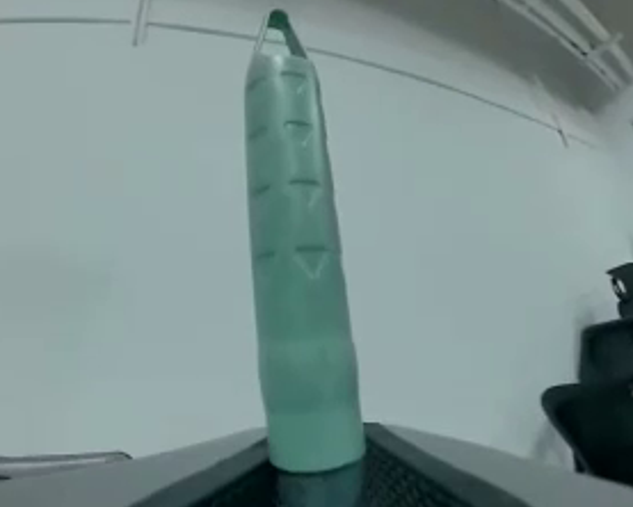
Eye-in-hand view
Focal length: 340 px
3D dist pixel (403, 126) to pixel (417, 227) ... 1.4 ft.
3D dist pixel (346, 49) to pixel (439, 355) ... 3.8 ft.
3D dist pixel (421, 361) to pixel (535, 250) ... 2.8 ft.
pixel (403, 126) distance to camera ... 4.0 ft.
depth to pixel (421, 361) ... 3.0 ft.
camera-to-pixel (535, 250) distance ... 4.4 ft.
